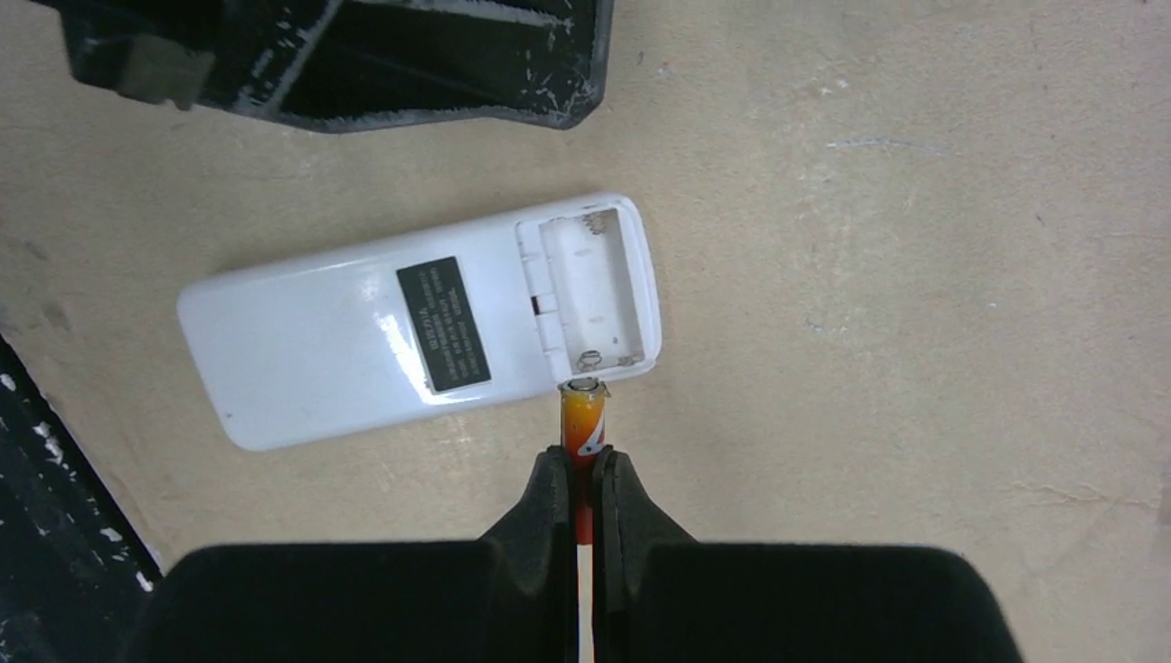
the white remote control at (x=345, y=339) max extent = 13.2 centimetres
the white remote control at (x=345, y=339) est. width = 5.1 centimetres
measured depth of the red-orange battery at (x=583, y=419) = 14.0 centimetres
